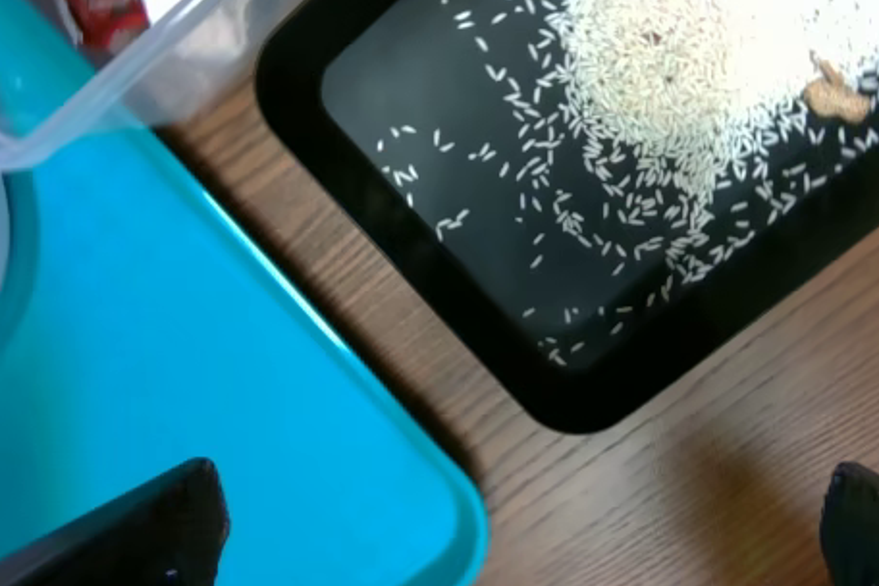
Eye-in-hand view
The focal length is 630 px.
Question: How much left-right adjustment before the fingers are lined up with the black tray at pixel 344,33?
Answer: I'd say 6.9 centimetres left.

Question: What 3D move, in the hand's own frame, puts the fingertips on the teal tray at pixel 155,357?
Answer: Shift 16.1 centimetres left, 7.9 centimetres down and 15.8 centimetres forward.

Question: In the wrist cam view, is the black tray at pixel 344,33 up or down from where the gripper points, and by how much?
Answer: Jog 5.3 centimetres up.

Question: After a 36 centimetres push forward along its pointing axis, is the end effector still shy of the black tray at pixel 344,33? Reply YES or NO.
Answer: NO.

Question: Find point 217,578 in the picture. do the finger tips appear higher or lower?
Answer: The finger tips are higher in the picture.

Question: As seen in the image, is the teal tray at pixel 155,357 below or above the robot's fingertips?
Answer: The teal tray at pixel 155,357 appears above the robot's fingertips in the image.

